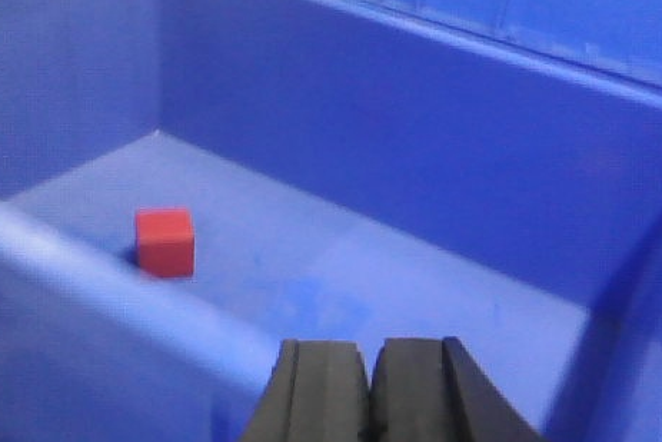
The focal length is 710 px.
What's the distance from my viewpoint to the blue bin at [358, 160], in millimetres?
566 millimetres

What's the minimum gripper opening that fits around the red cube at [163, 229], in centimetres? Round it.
4 centimetres

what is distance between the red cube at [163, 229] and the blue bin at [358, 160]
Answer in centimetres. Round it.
17 centimetres

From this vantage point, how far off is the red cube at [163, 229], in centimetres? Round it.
47 centimetres

